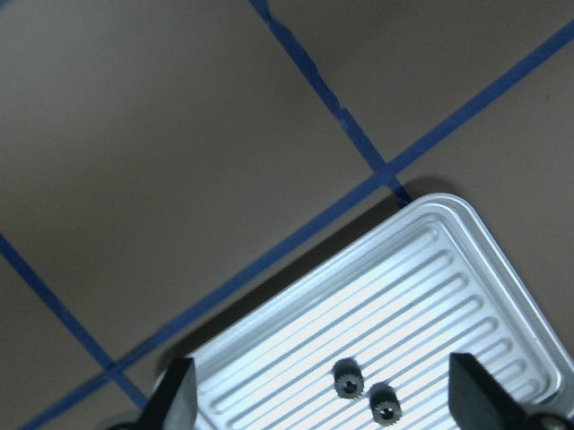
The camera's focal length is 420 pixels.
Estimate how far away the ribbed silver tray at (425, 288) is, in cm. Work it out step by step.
Real size ≈ 21.8 cm
Edge pixels: (224, 330), (535, 303)
Apparent size = √((535 - 224)² + (330 - 303)²) = 312 px
Depth = focal length × real size / apparent size = 420 × 21.8 / 312 = 29.3 cm
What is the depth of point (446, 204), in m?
0.278
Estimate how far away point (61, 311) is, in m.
0.302
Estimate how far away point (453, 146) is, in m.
0.277
